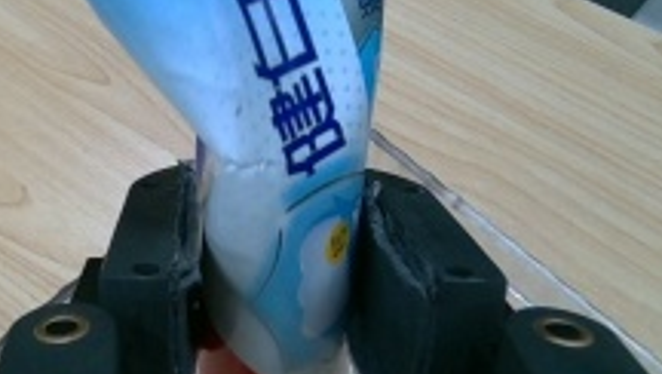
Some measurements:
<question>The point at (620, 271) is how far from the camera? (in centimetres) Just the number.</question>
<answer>25.3</answer>
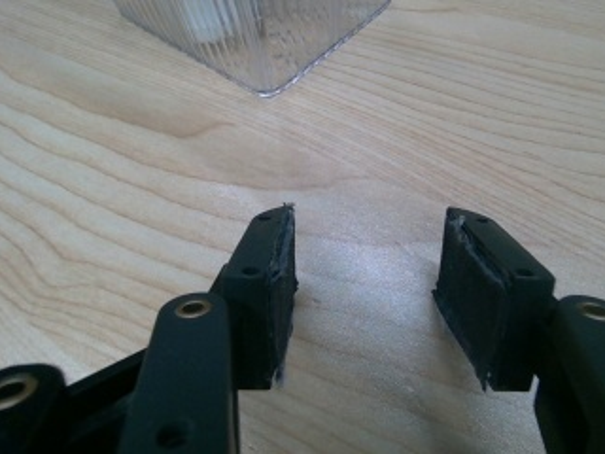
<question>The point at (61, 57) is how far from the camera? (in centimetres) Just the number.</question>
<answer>18.2</answer>
